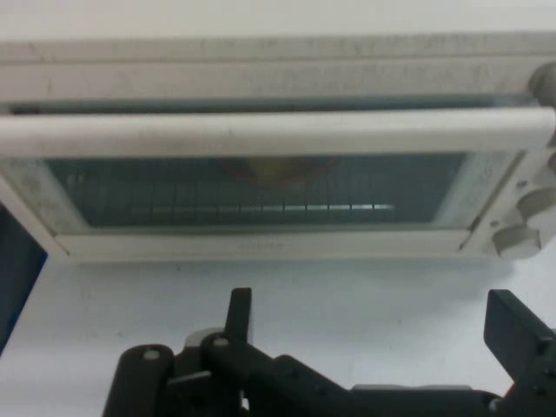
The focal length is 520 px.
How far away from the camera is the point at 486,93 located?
1.082 ft

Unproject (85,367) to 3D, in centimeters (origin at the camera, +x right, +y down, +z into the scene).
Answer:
(-19.0, 15.7, 52.3)

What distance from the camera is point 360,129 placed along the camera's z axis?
291 mm

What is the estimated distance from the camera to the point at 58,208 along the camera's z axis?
463 millimetres

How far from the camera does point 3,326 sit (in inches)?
21.40

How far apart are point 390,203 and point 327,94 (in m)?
0.17

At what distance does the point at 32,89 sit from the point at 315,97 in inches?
6.87

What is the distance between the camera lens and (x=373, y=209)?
483mm

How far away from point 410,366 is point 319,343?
0.09 m

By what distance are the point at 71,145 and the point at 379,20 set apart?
186 millimetres

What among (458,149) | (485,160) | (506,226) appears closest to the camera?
(458,149)

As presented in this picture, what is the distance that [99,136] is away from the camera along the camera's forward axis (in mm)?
290

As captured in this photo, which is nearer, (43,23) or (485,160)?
(43,23)

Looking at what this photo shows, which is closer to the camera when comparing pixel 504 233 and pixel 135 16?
pixel 135 16

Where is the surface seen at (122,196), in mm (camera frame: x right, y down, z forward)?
(-136, -10, 462)

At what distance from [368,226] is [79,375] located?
31.7cm

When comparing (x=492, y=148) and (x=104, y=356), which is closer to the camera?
(x=492, y=148)

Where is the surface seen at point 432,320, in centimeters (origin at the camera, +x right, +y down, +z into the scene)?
(15.6, 11.4, 53.7)

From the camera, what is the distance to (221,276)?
56.6cm

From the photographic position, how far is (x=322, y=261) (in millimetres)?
572

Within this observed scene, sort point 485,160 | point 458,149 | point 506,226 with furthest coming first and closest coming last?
1. point 506,226
2. point 485,160
3. point 458,149

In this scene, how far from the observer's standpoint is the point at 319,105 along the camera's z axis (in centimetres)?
33.6

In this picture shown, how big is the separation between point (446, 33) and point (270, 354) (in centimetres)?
34.9
